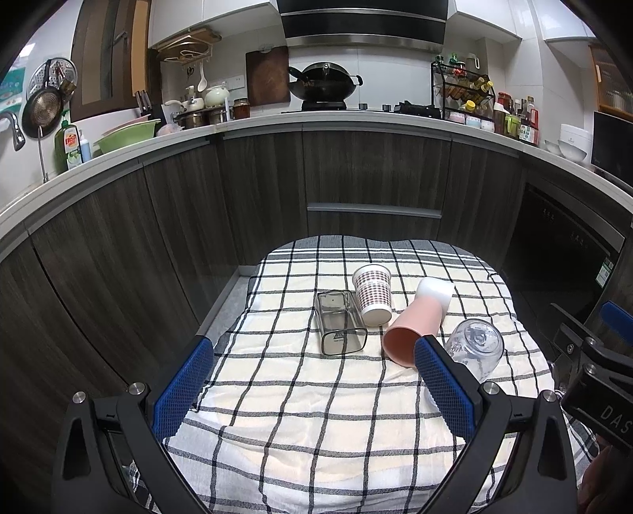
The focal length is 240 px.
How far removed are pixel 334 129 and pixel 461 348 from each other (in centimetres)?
86.5

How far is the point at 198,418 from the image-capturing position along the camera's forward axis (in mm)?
253

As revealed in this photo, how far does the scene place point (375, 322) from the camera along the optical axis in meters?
0.39

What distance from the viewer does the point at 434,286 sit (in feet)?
1.25

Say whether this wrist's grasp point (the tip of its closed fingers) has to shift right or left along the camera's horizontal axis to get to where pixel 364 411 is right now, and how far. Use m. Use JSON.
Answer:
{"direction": "right", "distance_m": 0.066}

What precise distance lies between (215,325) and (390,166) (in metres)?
1.02

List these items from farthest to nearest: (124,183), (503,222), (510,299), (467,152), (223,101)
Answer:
(223,101), (503,222), (467,152), (124,183), (510,299)

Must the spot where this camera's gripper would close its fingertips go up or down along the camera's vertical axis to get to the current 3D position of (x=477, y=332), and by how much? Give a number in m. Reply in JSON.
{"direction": "down", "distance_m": 0.036}

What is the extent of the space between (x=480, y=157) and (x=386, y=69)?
0.81 meters

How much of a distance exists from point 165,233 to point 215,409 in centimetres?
62.1

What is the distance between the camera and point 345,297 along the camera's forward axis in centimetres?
43.8

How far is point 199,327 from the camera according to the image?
3.007 ft

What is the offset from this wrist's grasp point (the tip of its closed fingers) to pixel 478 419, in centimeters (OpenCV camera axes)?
(5.2, 1.3, -7.8)

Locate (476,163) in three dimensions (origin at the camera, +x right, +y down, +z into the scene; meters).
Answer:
(0.675, -0.436, 0.777)

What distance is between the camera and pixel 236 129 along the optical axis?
83.7 centimetres

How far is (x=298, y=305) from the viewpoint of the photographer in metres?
0.45

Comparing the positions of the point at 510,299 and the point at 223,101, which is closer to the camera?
the point at 510,299

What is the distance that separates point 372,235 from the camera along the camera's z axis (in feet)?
3.48

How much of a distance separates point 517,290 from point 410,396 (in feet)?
3.21

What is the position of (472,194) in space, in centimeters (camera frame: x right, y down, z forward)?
(68.8, -32.1, 85.8)

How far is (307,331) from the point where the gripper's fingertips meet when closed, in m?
0.27

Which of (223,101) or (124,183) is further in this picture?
(223,101)

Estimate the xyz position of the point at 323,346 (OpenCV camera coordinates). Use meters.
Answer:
(0.014, 0.122, 0.366)

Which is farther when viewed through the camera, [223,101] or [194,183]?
[223,101]

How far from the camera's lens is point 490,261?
3.329 feet

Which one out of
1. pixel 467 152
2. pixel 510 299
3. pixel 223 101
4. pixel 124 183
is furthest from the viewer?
pixel 223 101

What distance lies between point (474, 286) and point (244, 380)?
499mm
